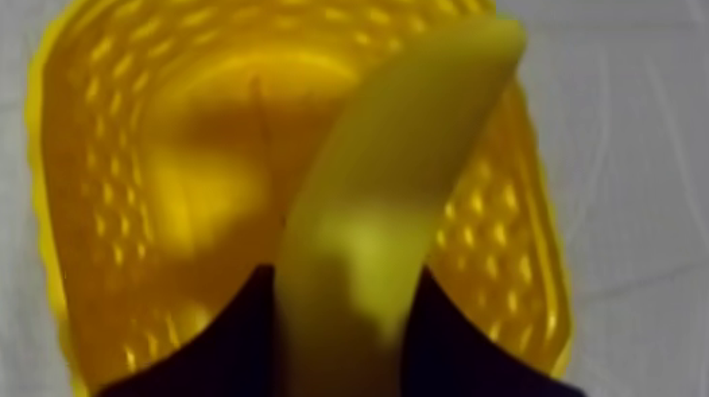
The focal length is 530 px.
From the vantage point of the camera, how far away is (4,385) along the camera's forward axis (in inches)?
9.45

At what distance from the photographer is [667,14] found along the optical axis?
1.092 feet

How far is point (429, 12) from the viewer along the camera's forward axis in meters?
0.224

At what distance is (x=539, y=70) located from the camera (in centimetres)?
30.8

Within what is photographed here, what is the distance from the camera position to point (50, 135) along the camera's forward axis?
0.161 meters

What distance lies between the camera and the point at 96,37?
0.183 meters

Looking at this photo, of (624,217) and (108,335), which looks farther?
(624,217)

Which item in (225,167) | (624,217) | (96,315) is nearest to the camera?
(96,315)

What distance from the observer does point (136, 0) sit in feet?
0.610

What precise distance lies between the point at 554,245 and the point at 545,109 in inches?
5.71

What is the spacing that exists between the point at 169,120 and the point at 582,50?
26.2 cm

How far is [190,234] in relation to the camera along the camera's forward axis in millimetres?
264

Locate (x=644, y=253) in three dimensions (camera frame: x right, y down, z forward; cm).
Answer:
(19.3, 3.8, 30.9)

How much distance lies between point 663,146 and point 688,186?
36 millimetres

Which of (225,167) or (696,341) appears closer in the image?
(225,167)

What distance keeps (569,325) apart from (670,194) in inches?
7.79

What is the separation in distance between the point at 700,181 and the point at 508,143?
0.740ft

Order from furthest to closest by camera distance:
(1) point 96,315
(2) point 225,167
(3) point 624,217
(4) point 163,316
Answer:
(3) point 624,217 > (2) point 225,167 > (4) point 163,316 > (1) point 96,315

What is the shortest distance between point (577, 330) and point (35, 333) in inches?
12.58

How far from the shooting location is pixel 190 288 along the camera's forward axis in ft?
0.857

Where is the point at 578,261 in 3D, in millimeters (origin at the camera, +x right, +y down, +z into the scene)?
(138, 39, 300)

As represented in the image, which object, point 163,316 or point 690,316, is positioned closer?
point 163,316

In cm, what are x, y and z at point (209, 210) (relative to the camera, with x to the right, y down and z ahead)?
(-7.6, 0.6, 26.7)
